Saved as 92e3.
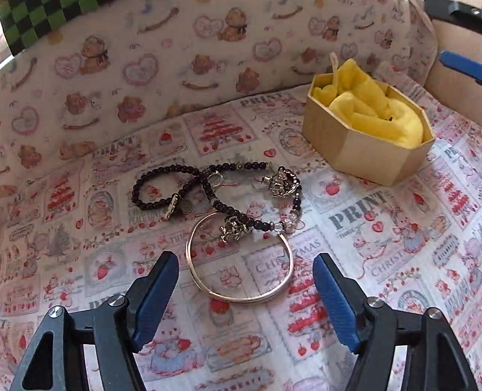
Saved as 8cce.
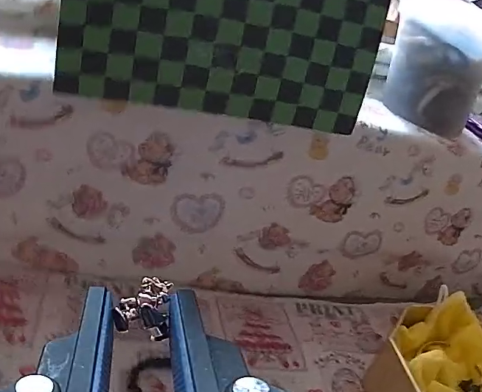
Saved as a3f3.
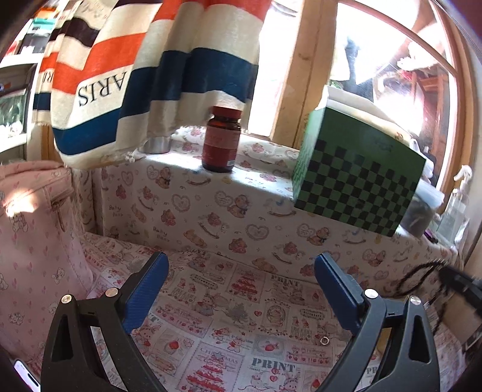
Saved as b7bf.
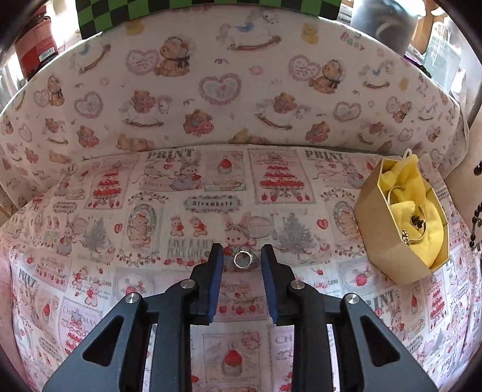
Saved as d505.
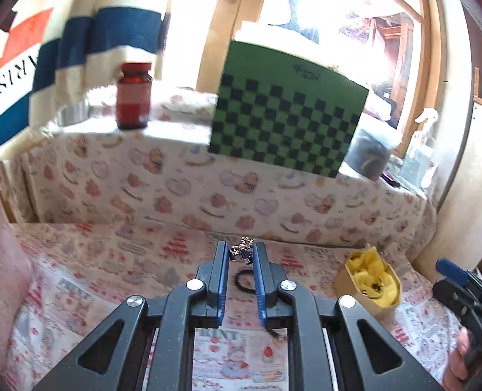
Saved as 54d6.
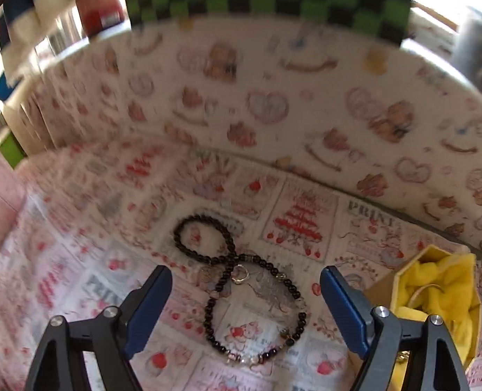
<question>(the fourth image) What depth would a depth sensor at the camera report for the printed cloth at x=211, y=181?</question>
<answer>~162 millimeters</answer>
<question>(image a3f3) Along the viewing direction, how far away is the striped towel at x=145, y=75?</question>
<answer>~165 millimeters</answer>
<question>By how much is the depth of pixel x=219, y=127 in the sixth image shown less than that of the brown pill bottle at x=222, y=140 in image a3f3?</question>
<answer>70 millimeters</answer>
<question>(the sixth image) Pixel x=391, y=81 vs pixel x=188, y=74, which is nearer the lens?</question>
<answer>pixel x=391, y=81</answer>
